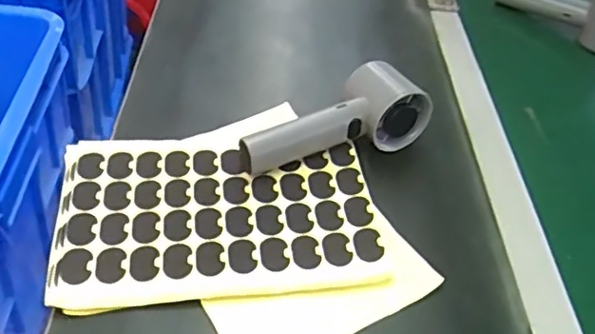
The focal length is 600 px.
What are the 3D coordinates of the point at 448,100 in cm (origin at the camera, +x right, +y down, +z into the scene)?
(14.3, -6.3, 57.9)

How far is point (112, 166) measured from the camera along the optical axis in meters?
0.48

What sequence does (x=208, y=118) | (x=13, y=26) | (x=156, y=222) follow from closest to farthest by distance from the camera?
(x=156, y=222)
(x=208, y=118)
(x=13, y=26)

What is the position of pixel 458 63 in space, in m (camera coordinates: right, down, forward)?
(0.164, -0.106, 0.622)

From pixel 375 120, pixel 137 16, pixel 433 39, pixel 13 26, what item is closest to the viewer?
pixel 375 120

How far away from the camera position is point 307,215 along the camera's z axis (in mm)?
446

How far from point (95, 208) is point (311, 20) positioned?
1.157 ft

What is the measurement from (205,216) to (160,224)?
0.03 meters

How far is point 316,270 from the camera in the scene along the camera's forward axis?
40.9 cm

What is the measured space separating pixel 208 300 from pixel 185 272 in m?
0.03

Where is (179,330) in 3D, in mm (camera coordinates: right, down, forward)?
(-75, 103, 378)

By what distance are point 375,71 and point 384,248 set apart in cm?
16.2

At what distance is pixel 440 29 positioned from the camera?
2.222 feet

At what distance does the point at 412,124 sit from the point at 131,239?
0.818 feet

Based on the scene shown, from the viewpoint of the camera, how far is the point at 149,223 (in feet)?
1.42

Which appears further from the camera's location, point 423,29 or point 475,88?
point 423,29

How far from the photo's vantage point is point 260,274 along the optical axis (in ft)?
1.33

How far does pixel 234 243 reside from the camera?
1.387 ft

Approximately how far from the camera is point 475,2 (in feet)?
2.61

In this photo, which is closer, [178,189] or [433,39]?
[178,189]

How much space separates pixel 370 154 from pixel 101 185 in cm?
21.8

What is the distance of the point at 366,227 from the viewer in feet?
1.43

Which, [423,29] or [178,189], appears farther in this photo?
[423,29]
